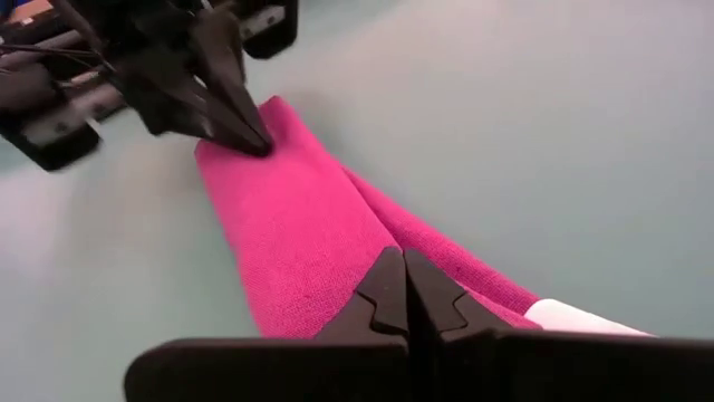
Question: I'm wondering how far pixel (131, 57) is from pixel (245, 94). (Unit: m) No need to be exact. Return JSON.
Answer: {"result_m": 0.06}

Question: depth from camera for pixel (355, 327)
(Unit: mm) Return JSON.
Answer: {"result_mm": 61}

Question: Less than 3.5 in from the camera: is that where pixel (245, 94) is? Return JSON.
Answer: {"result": false}

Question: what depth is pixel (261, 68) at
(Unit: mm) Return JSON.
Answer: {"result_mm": 276}

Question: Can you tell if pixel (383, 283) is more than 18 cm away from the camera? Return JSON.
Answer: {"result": false}

